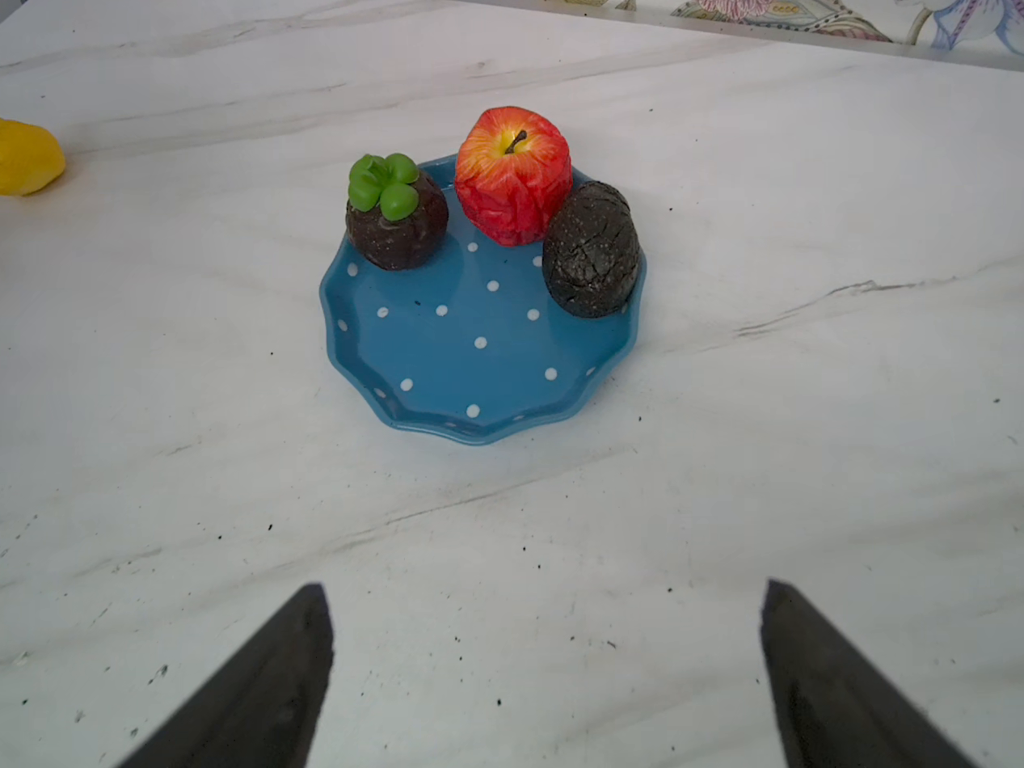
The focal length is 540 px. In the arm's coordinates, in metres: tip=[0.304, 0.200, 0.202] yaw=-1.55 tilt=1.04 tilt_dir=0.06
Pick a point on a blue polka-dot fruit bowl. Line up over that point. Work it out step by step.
Blue polka-dot fruit bowl: at (475, 348)
Where the gripper would land: (576, 666)
Error right in the picture: about -0.057 m
Error up in the picture: about 0.151 m
Picture right, in the arm's axes = (cos(yaw), sin(yaw)) = (cos(-1.55), sin(-1.55)) = (0.021, -1.000)
Picture up, in the arm's axes = (-sin(yaw), cos(yaw)) = (1.000, 0.021)
Move = error right * picture right + error up * picture up = -0.057 * (0.021, -1.000) + 0.151 * (1.000, 0.021) = (0.150, 0.060) m
Goal = tip + move = (0.304, 0.200) + (0.150, 0.060) = (0.454, 0.260) m
Length of the move = sqrt(0.150^2 + 0.060^2) = 0.162 m
Already lined up (within 0.02 m)? 0.162 >= 0.02, so no
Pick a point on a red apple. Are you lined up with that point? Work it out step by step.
Red apple: at (513, 175)
Where the gripper would land: (576, 666)
Error right in the picture: about -0.029 m
Error up in the picture: about 0.216 m
Picture right, in the arm's axes = (cos(yaw), sin(yaw)) = (cos(-1.55), sin(-1.55)) = (0.021, -1.000)
Picture up, in the arm's axes = (-sin(yaw), cos(yaw)) = (1.000, 0.021)
Move = error right * picture right + error up * picture up = -0.029 * (0.021, -1.000) + 0.216 * (1.000, 0.021) = (0.215, 0.034) m
Goal = tip + move = (0.304, 0.200) + (0.215, 0.034) = (0.519, 0.234) m
Length of the move = sqrt(0.215^2 + 0.034^2) = 0.218 m
Lined up (within 0.02 m)? 0.218 >= 0.02, so no
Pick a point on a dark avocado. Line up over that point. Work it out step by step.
Dark avocado: at (590, 259)
Where the gripper would land: (576, 666)
Error right in the picture: about 0.013 m
Error up in the picture: about 0.170 m
Picture right, in the arm's axes = (cos(yaw), sin(yaw)) = (cos(-1.55), sin(-1.55)) = (0.021, -1.000)
Picture up, in the arm's axes = (-sin(yaw), cos(yaw)) = (1.000, 0.021)
Move = error right * picture right + error up * picture up = 0.013 * (0.021, -1.000) + 0.170 * (1.000, 0.021) = (0.170, -0.009) m
Goal = tip + move = (0.304, 0.200) + (0.170, -0.009) = (0.474, 0.191) m
Length of the move = sqrt(0.170^2 + (-0.009)^2) = 0.170 m
Already lined up (within 0.02 m)? 0.170 >= 0.02, so no
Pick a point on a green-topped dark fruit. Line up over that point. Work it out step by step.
Green-topped dark fruit: at (393, 213)
Where the gripper would land: (576, 666)
Error right in the picture: about -0.098 m
Error up in the picture: about 0.203 m
Picture right, in the arm's axes = (cos(yaw), sin(yaw)) = (cos(-1.55), sin(-1.55)) = (0.021, -1.000)
Picture up, in the arm's axes = (-sin(yaw), cos(yaw)) = (1.000, 0.021)
Move = error right * picture right + error up * picture up = -0.098 * (0.021, -1.000) + 0.203 * (1.000, 0.021) = (0.201, 0.102) m
Goal = tip + move = (0.304, 0.200) + (0.201, 0.102) = (0.505, 0.302) m
Length of the move = sqrt(0.201^2 + 0.102^2) = 0.225 m
Already lined up (within 0.02 m)? 0.225 >= 0.02, so no
